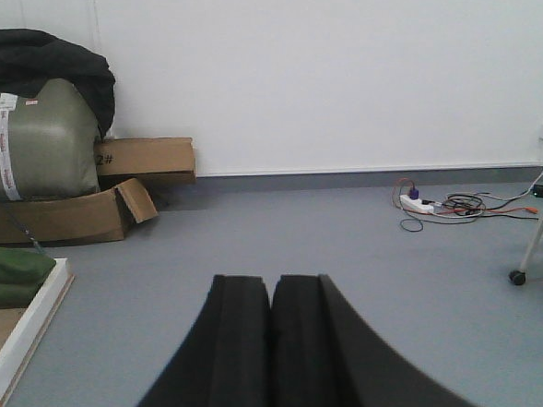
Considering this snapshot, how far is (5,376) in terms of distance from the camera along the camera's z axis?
49.30 inches

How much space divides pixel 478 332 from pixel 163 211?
1561 mm

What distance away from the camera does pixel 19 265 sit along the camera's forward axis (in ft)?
5.152

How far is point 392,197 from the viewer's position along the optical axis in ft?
8.359

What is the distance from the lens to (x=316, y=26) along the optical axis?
2.308 meters

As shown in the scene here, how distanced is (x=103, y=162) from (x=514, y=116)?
2.252 meters

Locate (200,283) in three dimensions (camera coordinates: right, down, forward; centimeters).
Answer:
(-27.2, 30.8, 176.4)

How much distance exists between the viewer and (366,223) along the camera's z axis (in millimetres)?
2243

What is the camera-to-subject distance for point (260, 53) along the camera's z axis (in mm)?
2342

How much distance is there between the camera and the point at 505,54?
2.449 m

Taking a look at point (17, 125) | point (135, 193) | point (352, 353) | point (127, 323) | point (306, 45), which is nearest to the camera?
point (352, 353)

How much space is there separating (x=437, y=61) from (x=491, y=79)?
0.338 metres

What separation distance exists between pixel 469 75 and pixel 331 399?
107.03 inches

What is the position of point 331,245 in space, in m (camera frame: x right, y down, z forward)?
(0.268, 0.185, 2.047)

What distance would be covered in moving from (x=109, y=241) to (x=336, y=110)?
1351 millimetres

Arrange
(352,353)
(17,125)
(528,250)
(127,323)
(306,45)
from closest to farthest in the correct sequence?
(352,353) → (127,323) → (528,250) → (17,125) → (306,45)

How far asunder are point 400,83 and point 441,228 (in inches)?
32.32

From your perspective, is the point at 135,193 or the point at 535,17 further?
the point at 535,17

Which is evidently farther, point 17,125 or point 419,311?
point 17,125

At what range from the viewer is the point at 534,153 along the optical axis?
2726 millimetres

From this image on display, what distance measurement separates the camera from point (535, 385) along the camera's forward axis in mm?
1297

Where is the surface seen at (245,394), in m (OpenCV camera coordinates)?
(-0.005, 0.034, 0.083)

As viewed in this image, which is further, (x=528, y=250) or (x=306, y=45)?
(x=306, y=45)
